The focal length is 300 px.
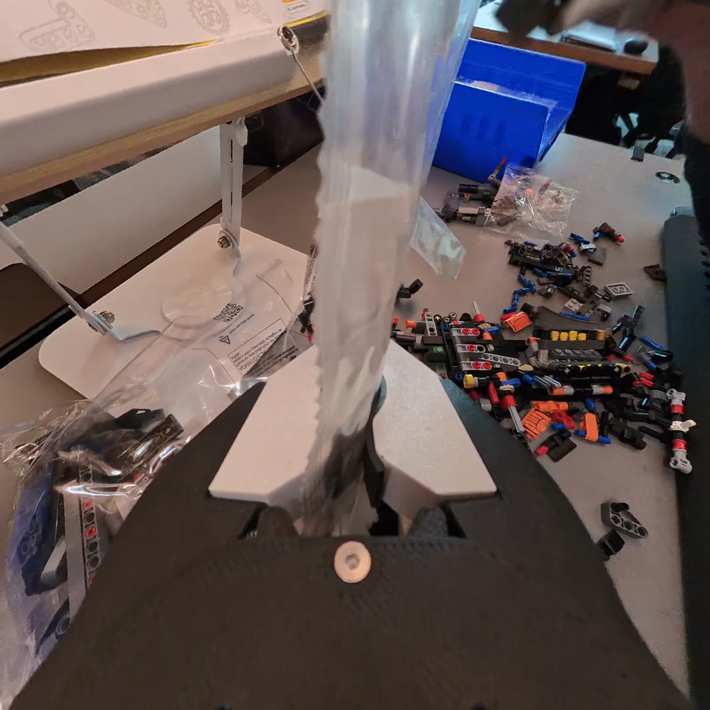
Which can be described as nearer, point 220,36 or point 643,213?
point 220,36

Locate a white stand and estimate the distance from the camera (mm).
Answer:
(168, 305), 272 mm

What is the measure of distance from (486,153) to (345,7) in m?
0.45

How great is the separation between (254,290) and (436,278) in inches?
7.57

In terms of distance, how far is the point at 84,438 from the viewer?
0.666ft

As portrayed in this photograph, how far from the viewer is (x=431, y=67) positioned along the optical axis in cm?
5.7

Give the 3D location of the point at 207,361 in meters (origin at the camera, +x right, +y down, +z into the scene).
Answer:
(-0.124, 0.005, 0.251)

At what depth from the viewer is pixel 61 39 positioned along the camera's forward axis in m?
0.11

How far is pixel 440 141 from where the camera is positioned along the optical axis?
0.43 m

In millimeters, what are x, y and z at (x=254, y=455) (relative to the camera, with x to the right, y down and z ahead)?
(-24, 24, 71)

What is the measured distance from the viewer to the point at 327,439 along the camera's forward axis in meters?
0.07

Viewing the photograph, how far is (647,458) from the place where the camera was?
0.23 m

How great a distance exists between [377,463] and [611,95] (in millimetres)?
2154

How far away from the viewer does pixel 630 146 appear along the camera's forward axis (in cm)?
175.6

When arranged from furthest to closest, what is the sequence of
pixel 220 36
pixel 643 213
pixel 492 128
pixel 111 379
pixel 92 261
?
pixel 643 213 > pixel 492 128 > pixel 92 261 > pixel 111 379 > pixel 220 36

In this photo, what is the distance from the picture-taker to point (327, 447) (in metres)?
0.07

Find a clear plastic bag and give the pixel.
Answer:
(384, 115)

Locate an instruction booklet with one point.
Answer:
(115, 30)

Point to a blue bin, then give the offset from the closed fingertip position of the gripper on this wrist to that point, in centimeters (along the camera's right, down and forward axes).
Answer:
[511, 107], offset (18.7, -28.0, 20.5)

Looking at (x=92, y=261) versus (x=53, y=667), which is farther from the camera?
(x=92, y=261)

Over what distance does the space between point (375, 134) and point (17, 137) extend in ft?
0.45
